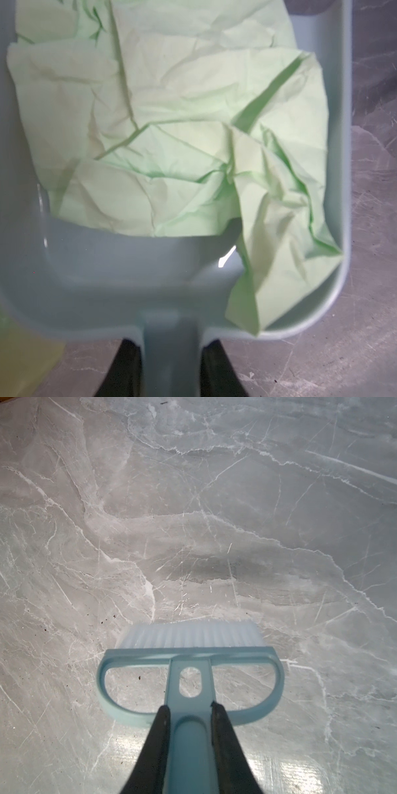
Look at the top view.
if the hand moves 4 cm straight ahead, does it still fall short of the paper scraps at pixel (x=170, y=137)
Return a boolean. False
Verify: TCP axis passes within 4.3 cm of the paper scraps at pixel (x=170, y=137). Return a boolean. False
